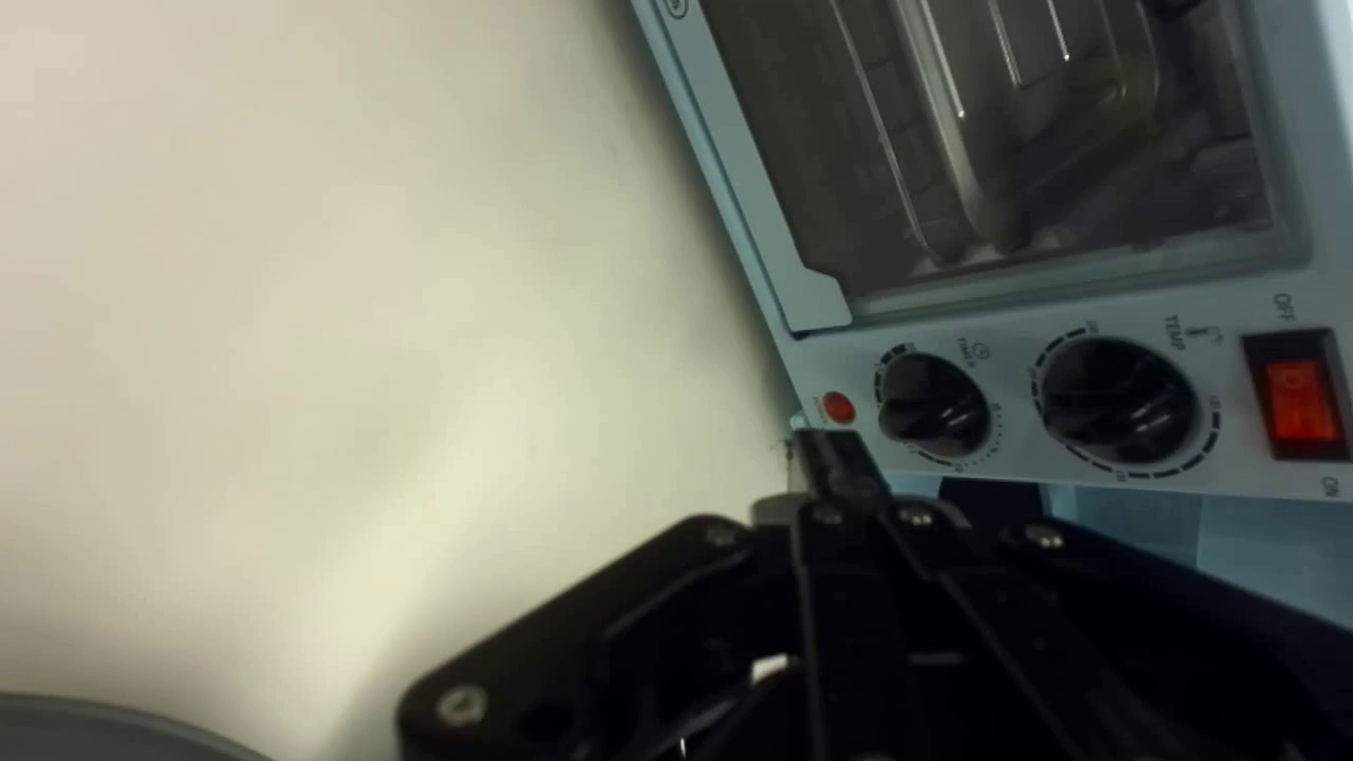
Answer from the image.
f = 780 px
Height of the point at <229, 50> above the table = 0.0 cm.
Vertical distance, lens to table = 24.4 cm.
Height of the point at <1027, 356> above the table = 12.3 cm.
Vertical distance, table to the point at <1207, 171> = 17.1 cm.
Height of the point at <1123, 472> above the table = 14.1 cm.
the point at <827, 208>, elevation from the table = 6.5 cm.
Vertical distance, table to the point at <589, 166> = 0.0 cm.
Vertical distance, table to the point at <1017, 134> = 12.4 cm.
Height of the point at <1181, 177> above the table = 16.5 cm.
